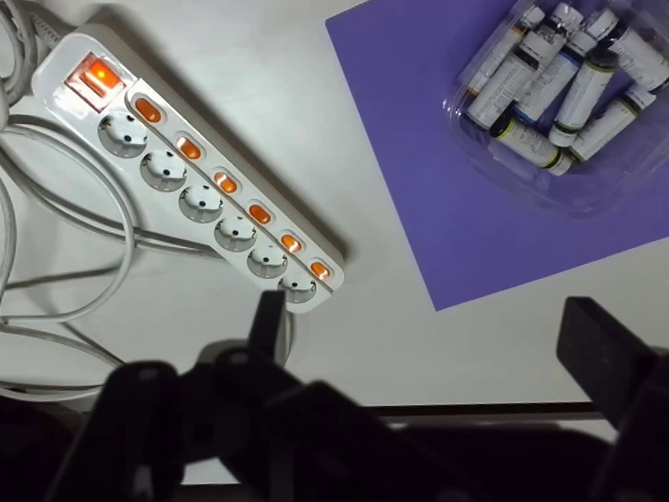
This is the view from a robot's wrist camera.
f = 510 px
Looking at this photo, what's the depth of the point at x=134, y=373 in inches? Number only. 4
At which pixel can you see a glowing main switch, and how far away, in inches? x=98, y=79, 16 in
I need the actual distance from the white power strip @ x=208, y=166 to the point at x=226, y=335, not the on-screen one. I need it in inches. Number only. 9
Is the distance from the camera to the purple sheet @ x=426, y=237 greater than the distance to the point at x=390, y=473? Yes.
